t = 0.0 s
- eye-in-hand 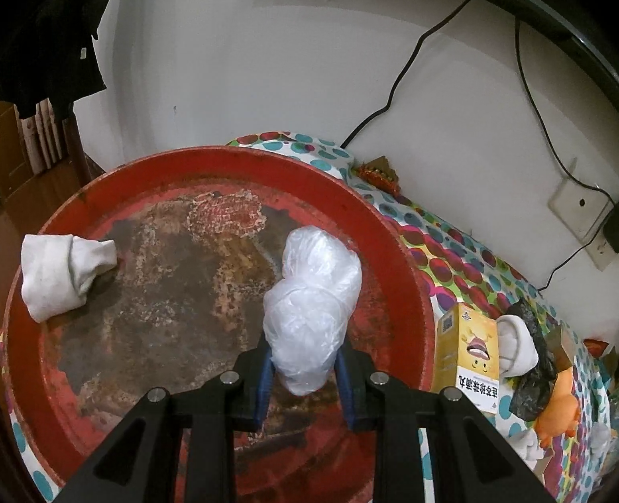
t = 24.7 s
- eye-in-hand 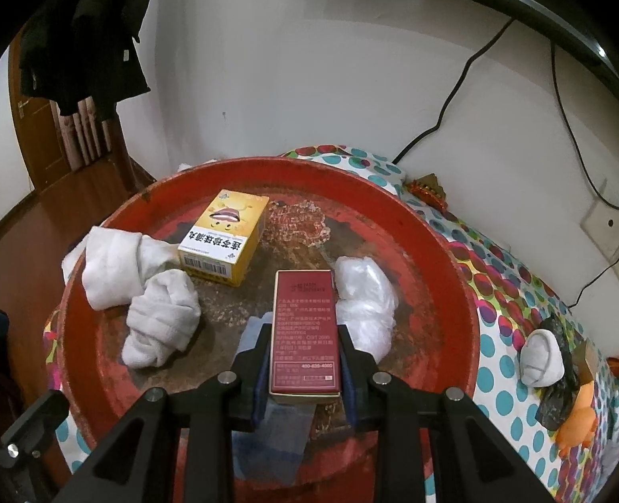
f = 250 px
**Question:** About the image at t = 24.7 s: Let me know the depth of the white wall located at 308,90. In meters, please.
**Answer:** 0.363 m.

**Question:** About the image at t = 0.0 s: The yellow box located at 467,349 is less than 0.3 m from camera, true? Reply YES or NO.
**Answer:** YES.

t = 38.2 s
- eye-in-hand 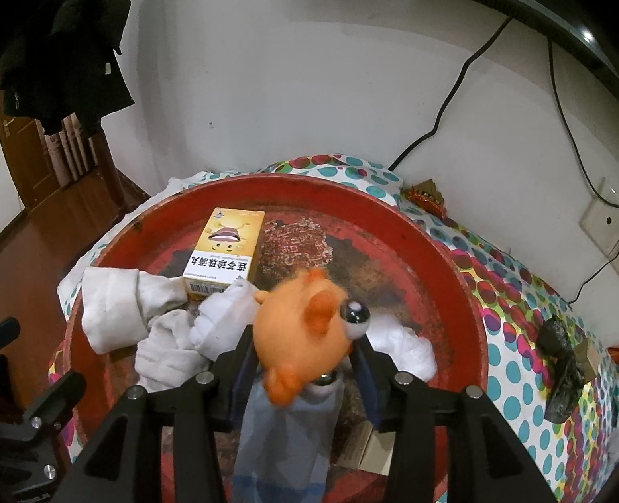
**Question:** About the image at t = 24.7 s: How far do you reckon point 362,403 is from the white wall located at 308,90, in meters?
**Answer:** 0.445 m.

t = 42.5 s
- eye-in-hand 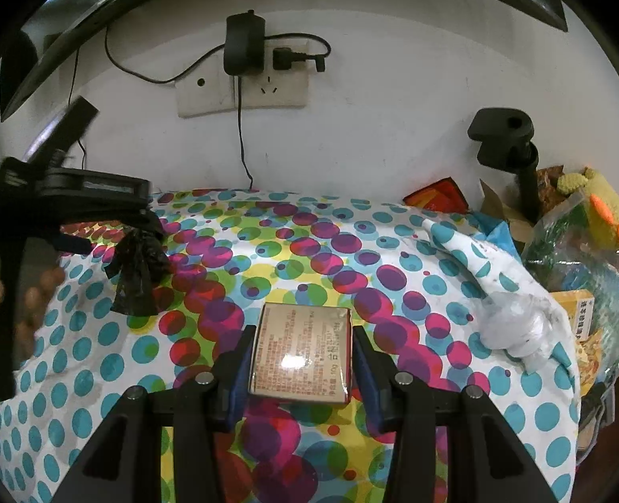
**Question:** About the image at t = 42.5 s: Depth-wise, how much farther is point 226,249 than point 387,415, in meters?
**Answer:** 0.169 m.

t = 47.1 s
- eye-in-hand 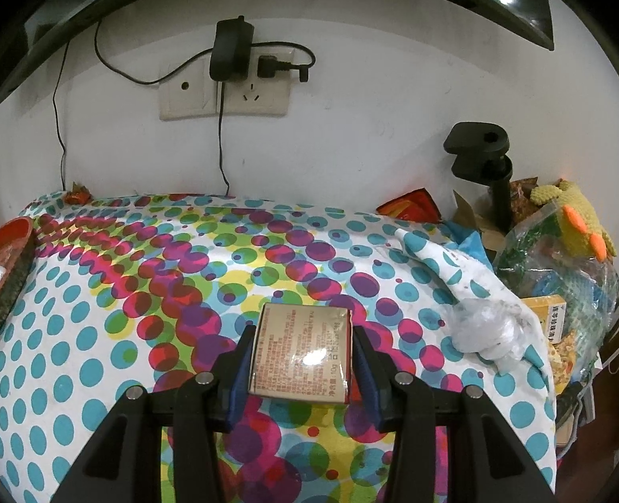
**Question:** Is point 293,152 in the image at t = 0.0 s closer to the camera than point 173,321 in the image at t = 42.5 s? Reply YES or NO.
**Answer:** NO.

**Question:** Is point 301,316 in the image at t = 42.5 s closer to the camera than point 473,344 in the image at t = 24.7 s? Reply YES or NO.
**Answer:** YES.

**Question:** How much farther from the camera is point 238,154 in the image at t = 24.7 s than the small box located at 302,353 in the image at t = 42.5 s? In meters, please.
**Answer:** 0.485 m.

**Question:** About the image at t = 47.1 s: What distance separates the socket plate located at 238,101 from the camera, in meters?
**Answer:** 0.239 m.

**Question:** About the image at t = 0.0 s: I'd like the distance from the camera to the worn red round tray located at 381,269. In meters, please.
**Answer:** 0.197 m.

